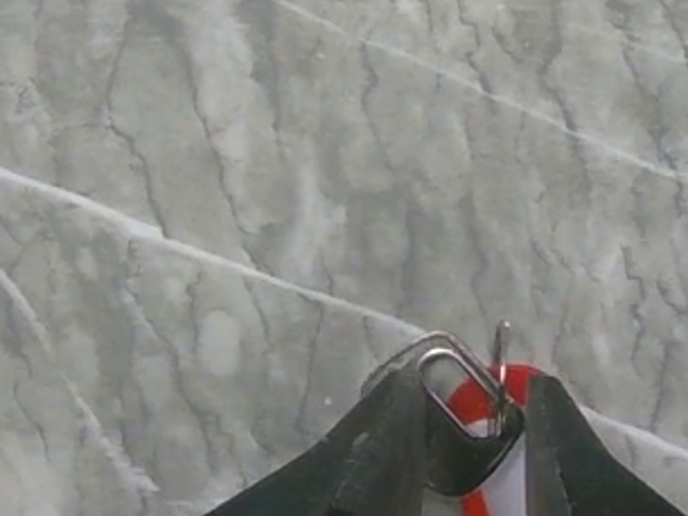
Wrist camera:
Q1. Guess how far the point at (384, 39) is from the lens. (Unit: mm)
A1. 152 millimeters

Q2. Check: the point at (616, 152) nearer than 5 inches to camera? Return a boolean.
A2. false

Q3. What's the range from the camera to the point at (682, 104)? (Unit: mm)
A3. 149 millimeters

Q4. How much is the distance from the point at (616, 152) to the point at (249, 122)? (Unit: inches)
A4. 2 inches

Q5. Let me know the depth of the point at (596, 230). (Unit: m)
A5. 0.15 meters

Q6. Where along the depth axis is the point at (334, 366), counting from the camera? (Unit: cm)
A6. 16 centimeters

